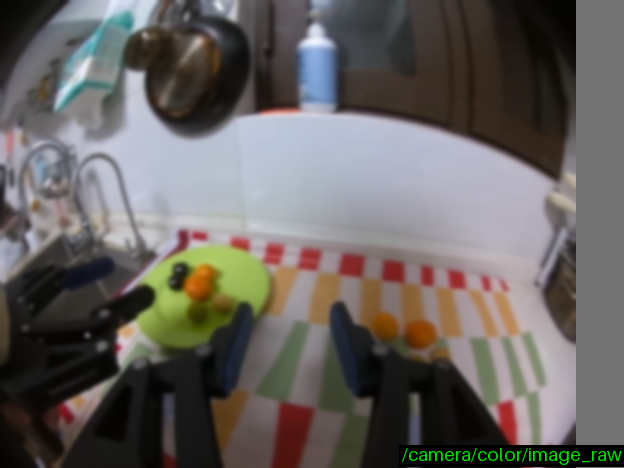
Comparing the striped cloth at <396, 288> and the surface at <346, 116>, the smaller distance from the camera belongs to the surface at <346, 116>.
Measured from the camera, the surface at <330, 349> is 10 in away.
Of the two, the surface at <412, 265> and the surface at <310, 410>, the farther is the surface at <412, 265>.
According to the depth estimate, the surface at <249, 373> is 9 in from the camera.
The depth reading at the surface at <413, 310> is 11 in.
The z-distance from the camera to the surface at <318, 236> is 15 in.
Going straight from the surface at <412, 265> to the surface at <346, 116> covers 11 in.
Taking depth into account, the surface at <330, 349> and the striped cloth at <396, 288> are 6 in apart.
